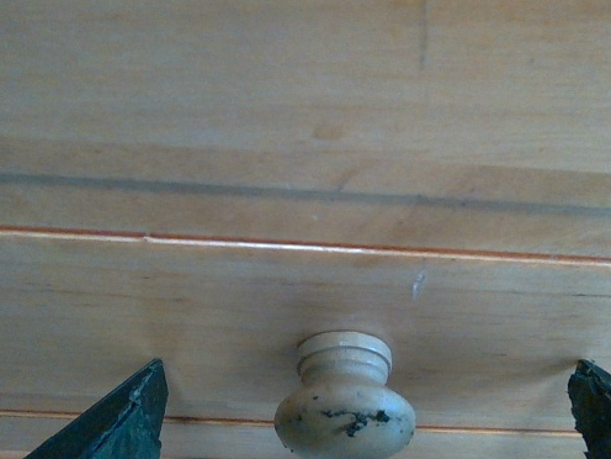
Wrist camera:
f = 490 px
Between the point at 67,399 and the point at 347,205, the one lying at greater depth is the point at 67,399.
The camera is separated from the point at 370,200 by 6.6 cm.
From the viewpoint of this photo, the point at 516,416 is 11.6 cm away.
The distance separating the point at 67,399 and the point at 516,416 is roughly 10.8 cm.
The z-distance from the camera to the point at 558,332 is 8.9 cm.
Of the point at 47,357 and the point at 31,41, the camera is farther from the point at 47,357.
The point at 347,205 and the point at 558,332 sit about 5.2 cm from each other.
